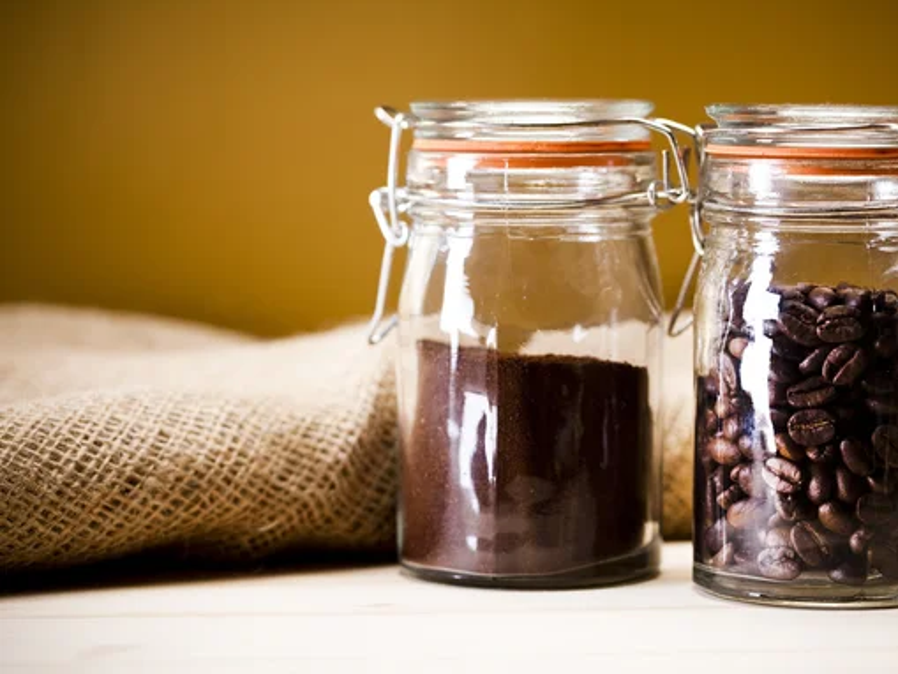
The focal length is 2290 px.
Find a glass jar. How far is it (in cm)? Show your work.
Pixel: (830, 357)
Edges: (830, 604), (833, 106)
Size in pixels = √((833 - 830)² + (604 - 106)²) = 498 px
Actual size ≈ 12.6 cm
Distance = focal length × actual size / size in pixels = 2290 × 12.6 / 498 = 57.9 cm
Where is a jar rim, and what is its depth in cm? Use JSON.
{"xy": [826, 115], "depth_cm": 57.6}
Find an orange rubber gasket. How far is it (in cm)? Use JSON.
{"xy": [821, 152], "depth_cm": 57.5}
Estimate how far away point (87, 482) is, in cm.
61.2
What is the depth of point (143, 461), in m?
0.62
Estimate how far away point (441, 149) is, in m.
0.62
